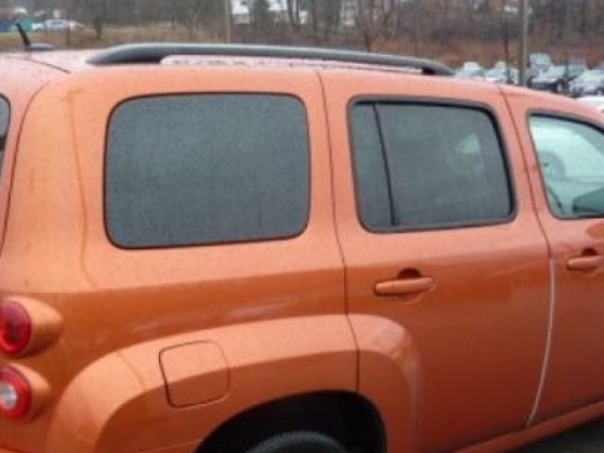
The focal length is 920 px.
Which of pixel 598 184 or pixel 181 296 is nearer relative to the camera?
pixel 181 296

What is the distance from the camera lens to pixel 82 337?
2306 millimetres

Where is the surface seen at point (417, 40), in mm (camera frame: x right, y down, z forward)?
(5069, -8114, 41362)

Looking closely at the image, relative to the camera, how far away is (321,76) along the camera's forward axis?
298 centimetres

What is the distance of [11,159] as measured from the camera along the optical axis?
2.44 metres

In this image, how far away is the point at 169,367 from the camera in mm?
2375

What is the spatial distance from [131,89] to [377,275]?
0.94m

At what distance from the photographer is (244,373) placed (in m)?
2.48

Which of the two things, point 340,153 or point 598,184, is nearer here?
point 340,153

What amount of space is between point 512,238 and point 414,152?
52 cm

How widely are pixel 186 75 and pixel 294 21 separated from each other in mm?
30135

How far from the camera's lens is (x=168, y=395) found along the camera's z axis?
235cm

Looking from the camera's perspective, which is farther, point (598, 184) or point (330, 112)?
point (598, 184)

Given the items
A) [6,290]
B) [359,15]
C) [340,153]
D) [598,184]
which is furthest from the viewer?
[359,15]

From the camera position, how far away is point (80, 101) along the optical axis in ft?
8.15

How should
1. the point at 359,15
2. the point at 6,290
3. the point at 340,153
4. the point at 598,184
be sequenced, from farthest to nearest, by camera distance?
the point at 359,15
the point at 598,184
the point at 340,153
the point at 6,290

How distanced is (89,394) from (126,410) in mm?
102

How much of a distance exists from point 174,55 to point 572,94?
119 feet

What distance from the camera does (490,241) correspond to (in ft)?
10.8

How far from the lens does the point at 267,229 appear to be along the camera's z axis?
8.86 ft

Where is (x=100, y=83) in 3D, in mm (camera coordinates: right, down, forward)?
(-554, -389, 2538)

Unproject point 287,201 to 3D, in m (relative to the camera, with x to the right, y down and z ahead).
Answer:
(-0.05, -0.07, 2.77)

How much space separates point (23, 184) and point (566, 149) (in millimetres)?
2350
